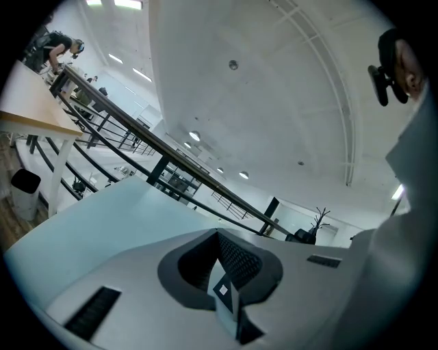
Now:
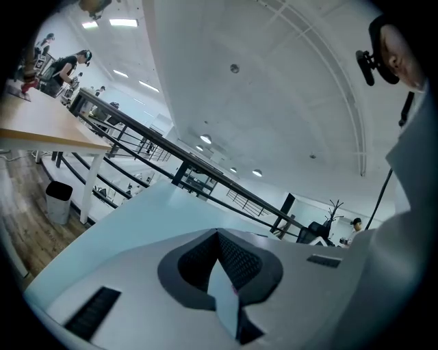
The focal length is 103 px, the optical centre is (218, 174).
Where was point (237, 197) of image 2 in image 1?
[220, 200]
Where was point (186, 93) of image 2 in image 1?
[179, 86]
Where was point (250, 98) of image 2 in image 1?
[245, 98]
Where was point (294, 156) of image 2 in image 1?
[282, 162]
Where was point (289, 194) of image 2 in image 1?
[274, 198]
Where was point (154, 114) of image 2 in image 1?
[143, 105]
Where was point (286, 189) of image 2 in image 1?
[271, 192]
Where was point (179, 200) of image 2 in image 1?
[150, 205]
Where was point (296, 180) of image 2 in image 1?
[282, 185]
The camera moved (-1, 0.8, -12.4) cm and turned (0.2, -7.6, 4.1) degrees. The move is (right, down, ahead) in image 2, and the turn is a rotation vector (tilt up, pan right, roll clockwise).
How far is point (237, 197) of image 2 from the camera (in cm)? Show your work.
Match in image 1: (220, 200)
Lens distortion: small
With the camera's turn undone = (220, 200) rotated by (-0.2, 7.6, -4.1) degrees = (236, 200)
Disparity in y = 200 - 197 = 3 px, too small to triangulate
Depth by eye: about 679.3 cm
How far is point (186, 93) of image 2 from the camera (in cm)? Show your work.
Match in image 1: (179, 86)
Lens distortion: too large to triangulate
Depth by eye: about 275.2 cm
